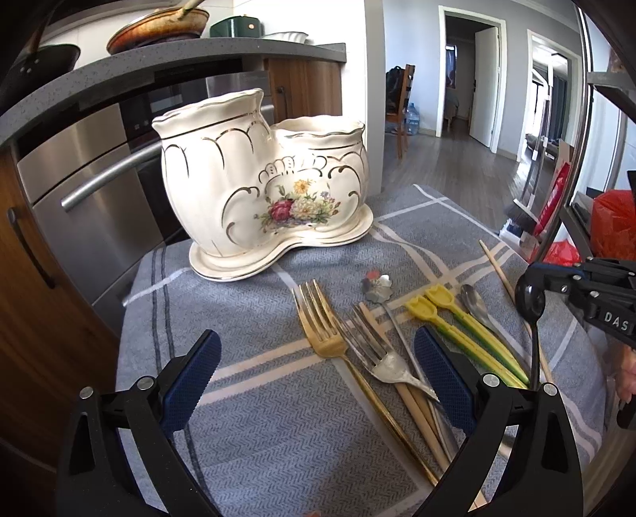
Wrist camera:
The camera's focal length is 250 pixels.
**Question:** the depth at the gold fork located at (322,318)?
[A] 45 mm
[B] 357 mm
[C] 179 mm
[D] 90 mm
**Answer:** C

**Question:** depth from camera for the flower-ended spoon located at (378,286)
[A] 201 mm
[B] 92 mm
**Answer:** A

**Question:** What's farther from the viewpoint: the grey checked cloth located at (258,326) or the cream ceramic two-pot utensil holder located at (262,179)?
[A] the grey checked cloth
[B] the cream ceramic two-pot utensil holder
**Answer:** A

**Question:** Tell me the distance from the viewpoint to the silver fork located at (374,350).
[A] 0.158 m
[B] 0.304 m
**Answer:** A

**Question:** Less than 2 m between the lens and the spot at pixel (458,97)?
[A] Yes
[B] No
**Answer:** B

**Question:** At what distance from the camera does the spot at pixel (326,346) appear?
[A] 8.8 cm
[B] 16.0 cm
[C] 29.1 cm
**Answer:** B

